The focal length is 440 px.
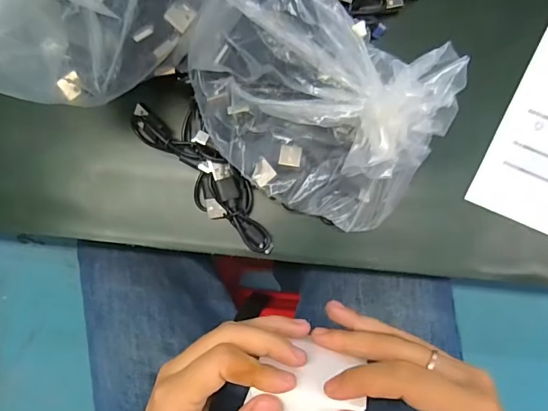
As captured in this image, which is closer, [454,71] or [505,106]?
[454,71]

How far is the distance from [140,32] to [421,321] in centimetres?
33.7

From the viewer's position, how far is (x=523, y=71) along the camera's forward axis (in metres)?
0.27

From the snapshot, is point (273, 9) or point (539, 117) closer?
point (273, 9)

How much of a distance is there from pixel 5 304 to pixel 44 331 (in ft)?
0.39

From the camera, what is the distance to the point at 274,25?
195mm

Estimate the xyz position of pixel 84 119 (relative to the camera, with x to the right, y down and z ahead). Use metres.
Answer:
(-0.143, -0.064, 0.320)

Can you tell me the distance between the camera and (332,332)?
0.25 m

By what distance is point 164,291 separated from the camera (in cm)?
48.5

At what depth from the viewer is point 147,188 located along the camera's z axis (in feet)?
1.20

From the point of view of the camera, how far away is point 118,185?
35.1cm

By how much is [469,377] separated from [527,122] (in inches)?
5.89

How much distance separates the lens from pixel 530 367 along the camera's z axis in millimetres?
1954

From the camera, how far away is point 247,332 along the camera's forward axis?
0.759 feet

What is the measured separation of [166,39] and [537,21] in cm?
21.2

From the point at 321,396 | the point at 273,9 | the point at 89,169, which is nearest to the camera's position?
the point at 273,9

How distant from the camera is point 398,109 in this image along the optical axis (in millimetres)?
201

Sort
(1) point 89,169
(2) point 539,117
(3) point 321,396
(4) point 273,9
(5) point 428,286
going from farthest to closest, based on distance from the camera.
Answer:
(5) point 428,286 → (1) point 89,169 → (2) point 539,117 → (3) point 321,396 → (4) point 273,9

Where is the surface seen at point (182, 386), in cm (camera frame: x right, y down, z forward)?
(-4.7, 9.2, 21.3)

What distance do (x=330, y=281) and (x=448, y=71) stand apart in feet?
0.90

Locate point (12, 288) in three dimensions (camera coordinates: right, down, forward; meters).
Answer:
(-0.658, 0.209, 1.029)

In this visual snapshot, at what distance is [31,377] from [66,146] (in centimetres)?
98.0

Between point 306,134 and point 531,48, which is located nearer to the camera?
point 306,134
